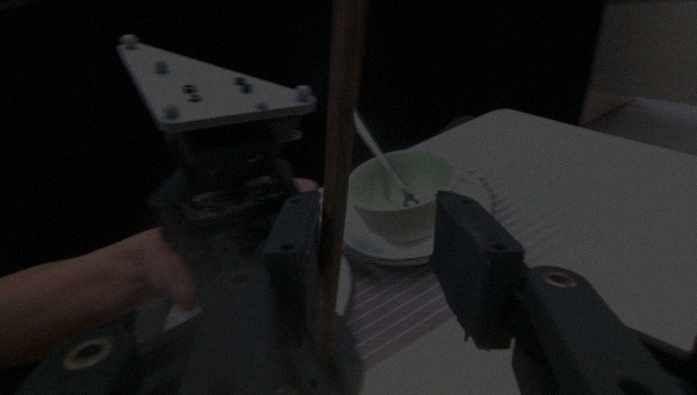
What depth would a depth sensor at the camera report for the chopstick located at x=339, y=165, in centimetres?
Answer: 8.4 centimetres.
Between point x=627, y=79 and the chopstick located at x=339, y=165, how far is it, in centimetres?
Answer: 180.9 centimetres.
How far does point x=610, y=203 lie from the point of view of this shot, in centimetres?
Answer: 38.2 centimetres.
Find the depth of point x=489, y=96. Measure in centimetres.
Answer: 167.6 centimetres.
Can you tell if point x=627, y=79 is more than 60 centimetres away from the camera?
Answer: Yes.
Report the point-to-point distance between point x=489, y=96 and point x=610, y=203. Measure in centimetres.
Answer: 143.1 centimetres.
